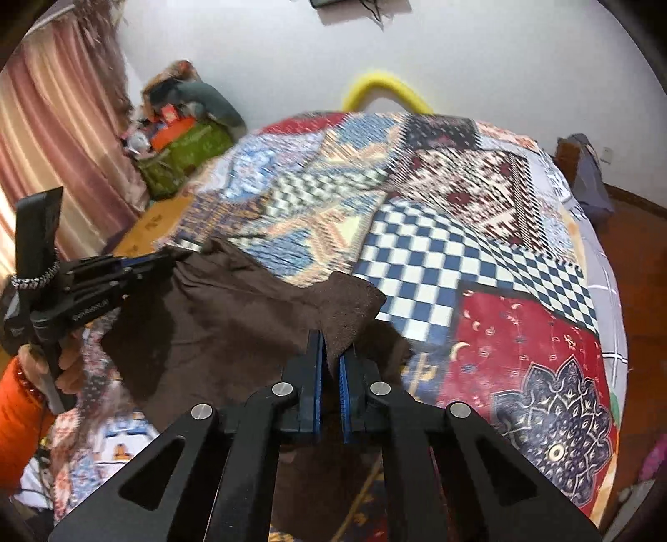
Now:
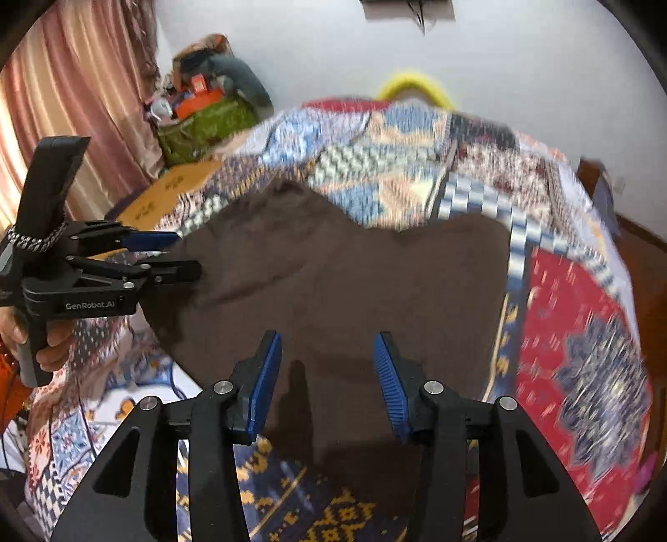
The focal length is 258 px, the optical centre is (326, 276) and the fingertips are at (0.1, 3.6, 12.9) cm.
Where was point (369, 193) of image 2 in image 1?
[301, 238]
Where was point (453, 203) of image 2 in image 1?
[383, 240]
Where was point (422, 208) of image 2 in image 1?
[347, 253]
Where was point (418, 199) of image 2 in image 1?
[343, 243]
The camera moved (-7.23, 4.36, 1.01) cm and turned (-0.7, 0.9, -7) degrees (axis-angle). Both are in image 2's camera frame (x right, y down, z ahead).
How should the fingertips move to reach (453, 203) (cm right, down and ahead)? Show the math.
In image 1: (383, 240)
Lens distortion: too large to triangulate
Depth by eye ≈ 21.5 cm
Right of the camera ≈ 12.0 cm
Down from the camera ≈ -6.9 cm
From the fingertips = (right, down, depth) - fingertips = (12.0, -6.9, 21.5) - (0.1, 3.6, 12.9) = (11.9, -10.5, 8.6) cm
Between the fingers? no
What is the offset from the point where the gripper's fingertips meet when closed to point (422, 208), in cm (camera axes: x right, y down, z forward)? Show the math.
In image 1: (347, 253)
Lens distortion: too large to triangulate
Depth by eye ≈ 22.4 cm
Right of the camera ≈ 9.0 cm
Down from the camera ≈ -6.3 cm
From the fingertips = (right, down, depth) - fingertips = (9.0, -6.3, 22.4) - (0.1, 3.6, 12.9) = (8.9, -9.9, 9.5) cm
Between the fingers? no
